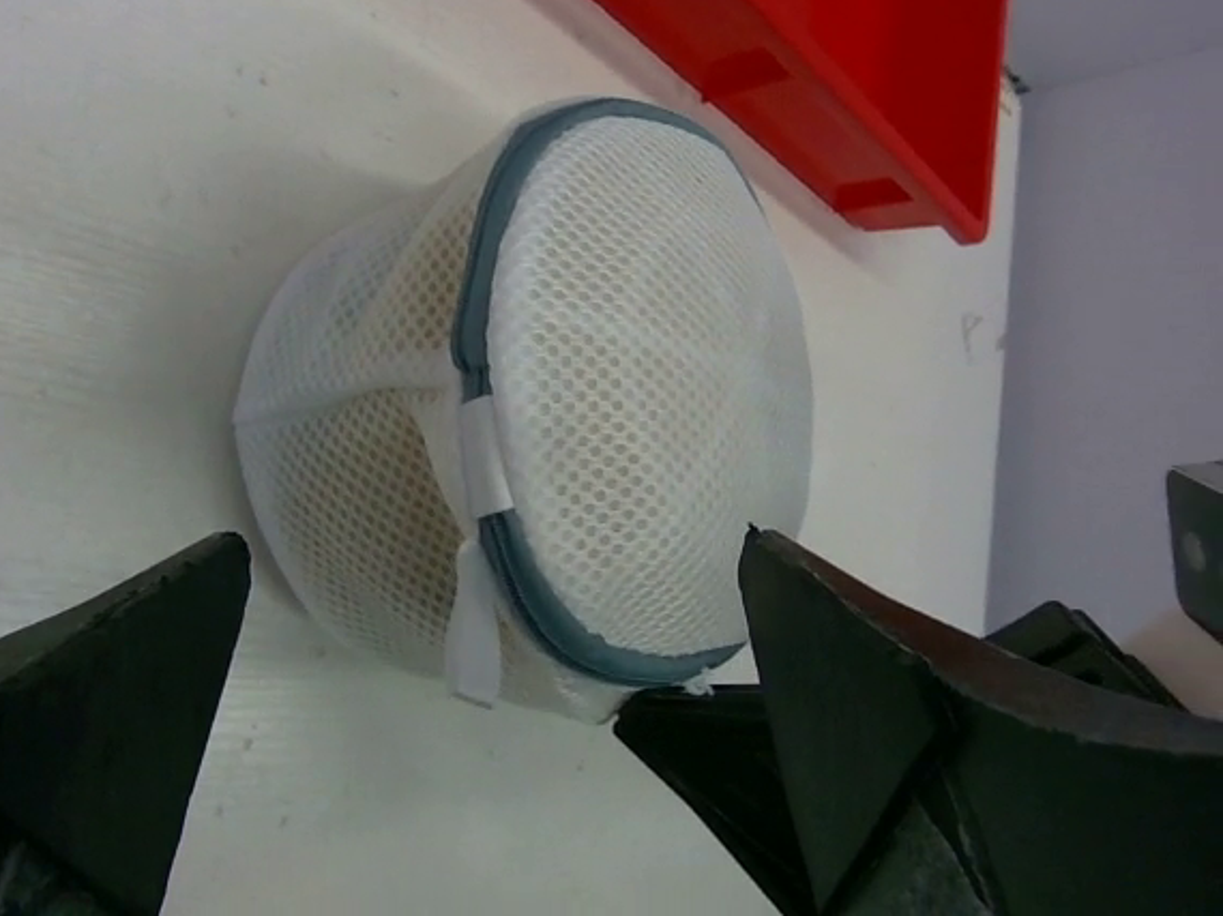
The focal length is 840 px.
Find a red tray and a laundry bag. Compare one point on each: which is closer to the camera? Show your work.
Red tray: at (833, 13), depth: about 53.7 cm
Laundry bag: at (524, 406), depth: about 17.6 cm
Comparison: 17.6 < 53.7
Closer to the camera: laundry bag
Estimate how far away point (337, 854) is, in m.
0.293
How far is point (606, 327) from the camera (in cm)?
19.0
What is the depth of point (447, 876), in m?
0.326
